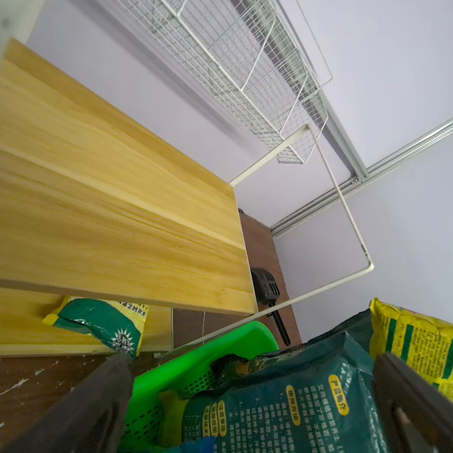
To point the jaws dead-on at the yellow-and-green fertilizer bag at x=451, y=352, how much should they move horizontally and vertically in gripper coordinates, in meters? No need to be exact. You'd move 0.16 metres to the right and 0.09 metres down.
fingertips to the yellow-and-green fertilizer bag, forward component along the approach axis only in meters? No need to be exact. Close to 0.07 metres.
